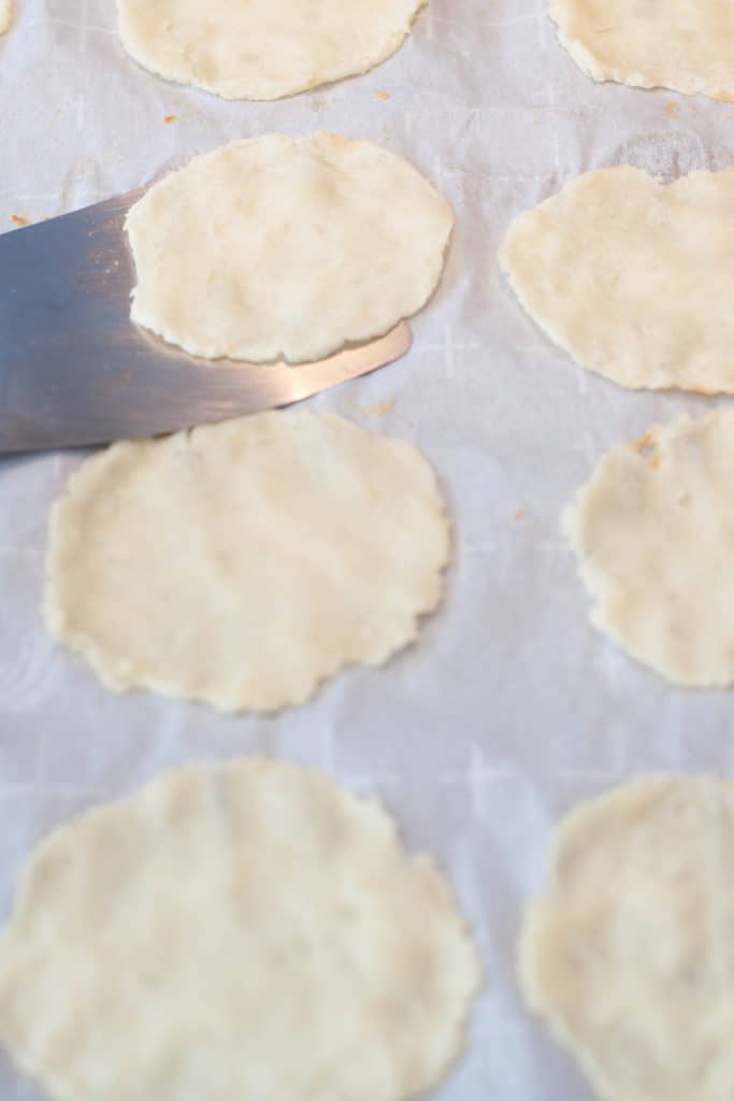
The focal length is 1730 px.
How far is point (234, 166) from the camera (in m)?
0.404
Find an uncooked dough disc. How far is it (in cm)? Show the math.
Position in the image: (246, 559)
Endpoints: (48, 589), (448, 526)
Size in pixels = sqrt((448 - 48)^2 + (589 - 526)^2) = 405 px
Real size: about 8.3 cm
Depth = focal length * real size / size in pixels = 1730 * 8.3 / 405 = 35.5 cm
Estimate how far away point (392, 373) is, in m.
0.381
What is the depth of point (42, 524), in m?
0.362
